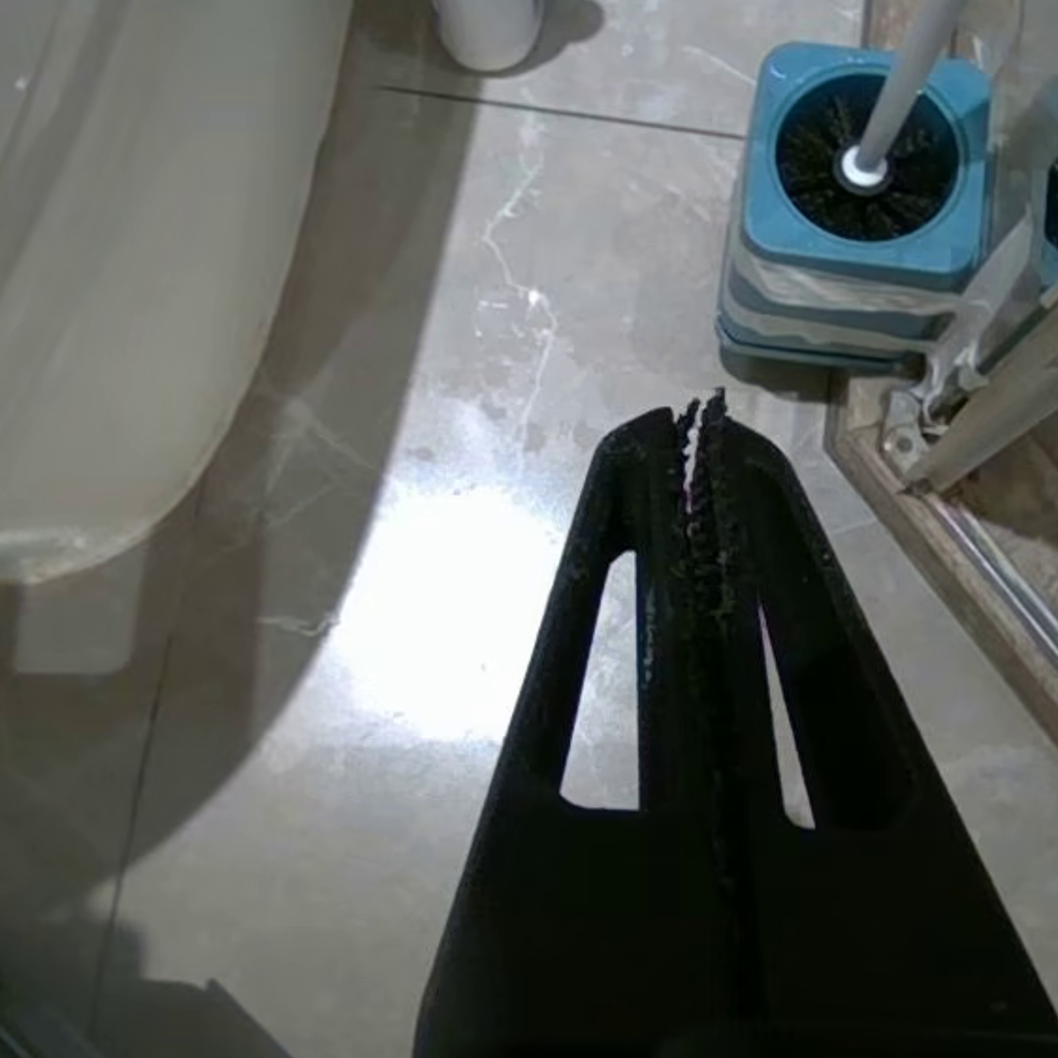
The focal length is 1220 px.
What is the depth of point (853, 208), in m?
0.525
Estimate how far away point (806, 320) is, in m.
0.566
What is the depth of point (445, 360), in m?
0.686
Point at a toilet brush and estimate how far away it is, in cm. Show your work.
Position in the image: (855, 240)
Opposite edges: (763, 69), (989, 110)
Size in pixels = sqrt((989 - 763)^2 + (110 - 69)^2) = 230 px
Real size ≈ 9.7 cm
Distance from the camera = focal length * real size / size in pixels = 1220 * 9.7 / 230 = 51.5 cm
